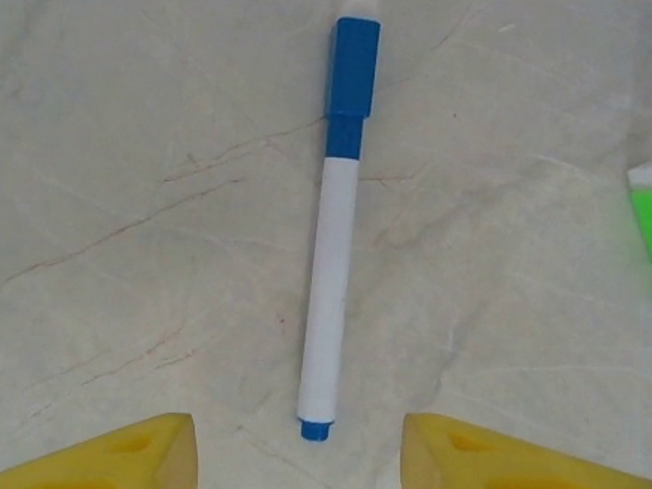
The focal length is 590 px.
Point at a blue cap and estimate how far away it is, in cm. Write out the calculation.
Location: (354, 47)
Endpoints: (341, 156), (358, 18)
Size in the image = sqrt((358 - 341)^2 + (156 - 18)^2) = 139 px
Actual size: about 3.5 cm
Depth = focal length * actual size / size in the image = 590 * 3.5 / 139 = 14.9 cm
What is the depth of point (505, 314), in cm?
16.6
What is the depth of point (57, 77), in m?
0.148
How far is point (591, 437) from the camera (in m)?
0.170
